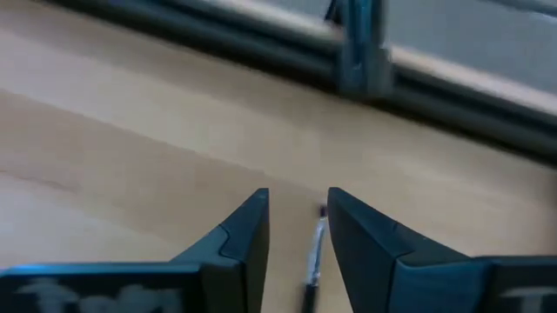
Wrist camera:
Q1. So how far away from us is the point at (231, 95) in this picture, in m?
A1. 0.153 m

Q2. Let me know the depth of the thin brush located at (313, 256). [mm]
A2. 139 mm

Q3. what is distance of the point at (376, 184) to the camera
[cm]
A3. 14.9 cm

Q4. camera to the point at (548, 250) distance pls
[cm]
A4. 14.8 cm

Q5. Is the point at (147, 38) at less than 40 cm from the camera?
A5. Yes

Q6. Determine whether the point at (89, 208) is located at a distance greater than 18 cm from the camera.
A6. No

